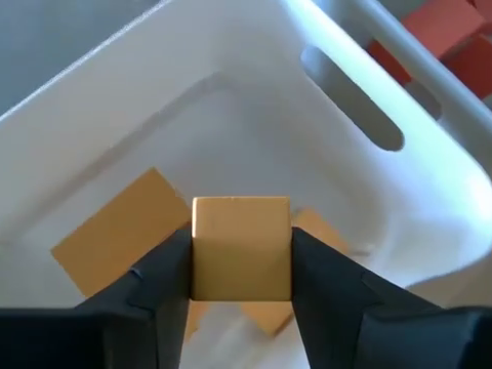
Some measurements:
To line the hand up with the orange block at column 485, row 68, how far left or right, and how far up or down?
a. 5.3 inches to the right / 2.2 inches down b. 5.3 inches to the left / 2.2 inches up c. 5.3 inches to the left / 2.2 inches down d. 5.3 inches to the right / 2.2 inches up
d. 5.3 inches to the right / 2.2 inches up
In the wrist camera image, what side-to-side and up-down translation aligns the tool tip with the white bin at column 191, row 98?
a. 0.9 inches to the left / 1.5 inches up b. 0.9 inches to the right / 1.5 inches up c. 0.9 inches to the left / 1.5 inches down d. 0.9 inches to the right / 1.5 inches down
a. 0.9 inches to the left / 1.5 inches up
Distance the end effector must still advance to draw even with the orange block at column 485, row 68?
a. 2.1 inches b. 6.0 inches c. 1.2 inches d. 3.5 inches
d. 3.5 inches
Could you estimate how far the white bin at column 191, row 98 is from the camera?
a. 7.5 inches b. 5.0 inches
a. 7.5 inches
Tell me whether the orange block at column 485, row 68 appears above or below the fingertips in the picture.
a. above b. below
a. above
